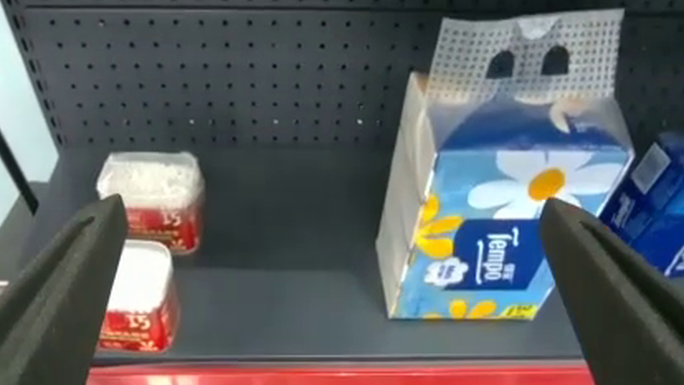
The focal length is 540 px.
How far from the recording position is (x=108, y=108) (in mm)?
619

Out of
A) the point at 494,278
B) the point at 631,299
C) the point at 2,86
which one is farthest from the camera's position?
the point at 2,86

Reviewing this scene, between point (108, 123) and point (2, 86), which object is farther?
point (2, 86)

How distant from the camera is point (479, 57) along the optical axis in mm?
374

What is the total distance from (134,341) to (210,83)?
29.8 cm

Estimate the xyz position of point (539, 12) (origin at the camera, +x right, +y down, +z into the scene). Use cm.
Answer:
(19.6, -17.9, 58.0)

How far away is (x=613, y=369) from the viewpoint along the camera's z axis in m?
0.102

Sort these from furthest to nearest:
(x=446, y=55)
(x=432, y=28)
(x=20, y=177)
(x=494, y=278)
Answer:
(x=20, y=177), (x=432, y=28), (x=494, y=278), (x=446, y=55)

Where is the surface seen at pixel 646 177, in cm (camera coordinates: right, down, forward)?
(25.6, -1.1, 48.6)

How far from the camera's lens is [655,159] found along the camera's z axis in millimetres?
477

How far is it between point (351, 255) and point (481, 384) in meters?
0.170

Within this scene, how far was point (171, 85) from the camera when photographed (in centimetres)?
60.3

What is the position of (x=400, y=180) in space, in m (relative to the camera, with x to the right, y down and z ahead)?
(0.048, -0.008, 0.456)

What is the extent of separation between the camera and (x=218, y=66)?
592 mm

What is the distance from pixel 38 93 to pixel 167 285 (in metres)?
0.329

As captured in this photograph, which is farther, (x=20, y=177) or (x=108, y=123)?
(x=20, y=177)

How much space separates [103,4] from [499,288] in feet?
1.509

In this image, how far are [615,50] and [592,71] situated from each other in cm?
2.1

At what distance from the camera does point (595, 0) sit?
0.576 m

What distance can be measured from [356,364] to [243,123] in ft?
1.036

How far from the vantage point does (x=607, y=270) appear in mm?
107

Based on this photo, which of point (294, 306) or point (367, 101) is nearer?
point (294, 306)

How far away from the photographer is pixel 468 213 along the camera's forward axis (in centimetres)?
40.4
